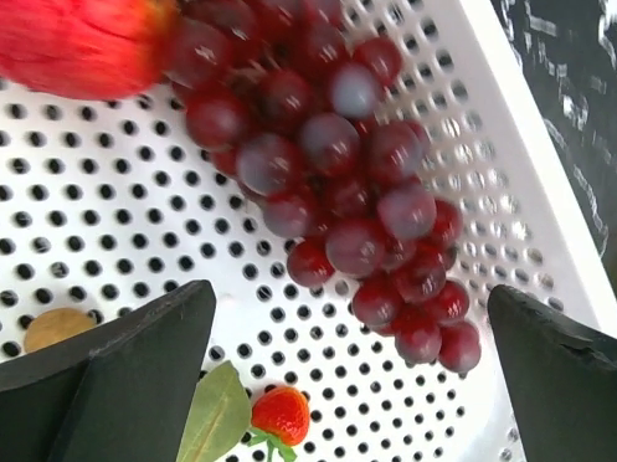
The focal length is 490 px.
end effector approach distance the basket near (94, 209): 0.051 metres.
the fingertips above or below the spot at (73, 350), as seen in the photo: Above.
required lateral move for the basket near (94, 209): Left.
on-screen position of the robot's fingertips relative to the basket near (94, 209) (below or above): Below.
